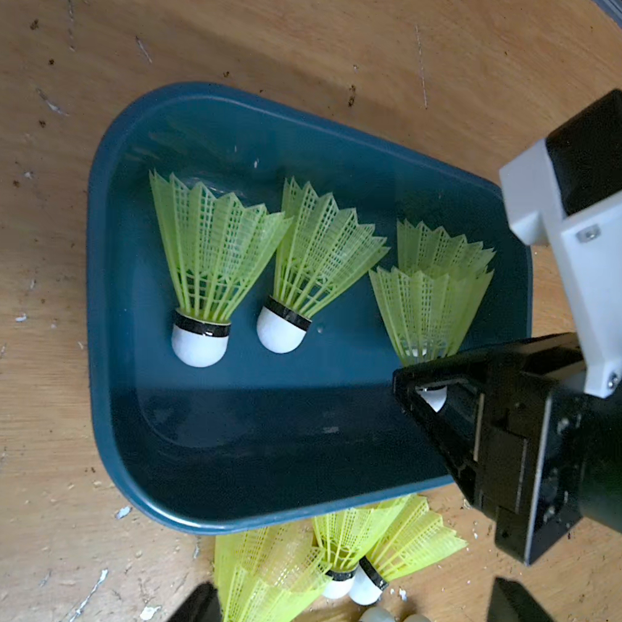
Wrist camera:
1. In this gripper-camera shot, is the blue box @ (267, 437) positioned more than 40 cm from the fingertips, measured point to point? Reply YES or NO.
NO
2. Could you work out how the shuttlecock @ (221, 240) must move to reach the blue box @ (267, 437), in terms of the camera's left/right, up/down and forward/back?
Right by 0.8 cm, down by 9.1 cm, forward by 6.5 cm
